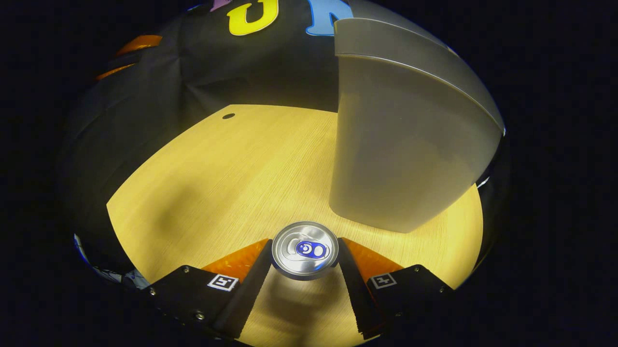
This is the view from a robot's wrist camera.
What's farther from the viewpoint: the light wooden table at x=231, y=183 or pixel x=399, y=118? the light wooden table at x=231, y=183
the camera and pixel x=343, y=258 less than 200 mm apart? (Y/N) Y
Tell me how far into the scene pixel x=327, y=67 sits, measured from the camera. Report lengths in millimeters. roughly 368 mm
I need to know: is pixel x=224, y=239 over 100 mm from the camera? (Y/N) Y
Pixel x=399, y=118 from the light wooden table at x=231, y=183, distance in millimeters? roughly 298 mm
Give me the range from the camera to pixel x=361, y=226. Report lengths in millimeters. roughly 220 mm
Work out how far pixel x=418, y=213 is from the camera's viewpoint. Report lengths in millimeters. roughly 155 mm
